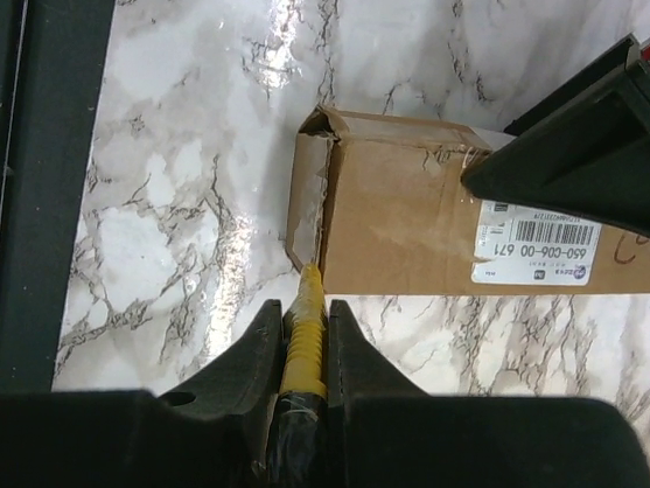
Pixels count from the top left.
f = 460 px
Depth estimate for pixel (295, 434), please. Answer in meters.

0.080

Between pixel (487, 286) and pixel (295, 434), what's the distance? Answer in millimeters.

179

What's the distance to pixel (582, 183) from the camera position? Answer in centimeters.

18.6

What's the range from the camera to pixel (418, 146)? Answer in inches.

8.0

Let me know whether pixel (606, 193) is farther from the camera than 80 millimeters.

Yes

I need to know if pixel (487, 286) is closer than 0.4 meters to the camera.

Yes

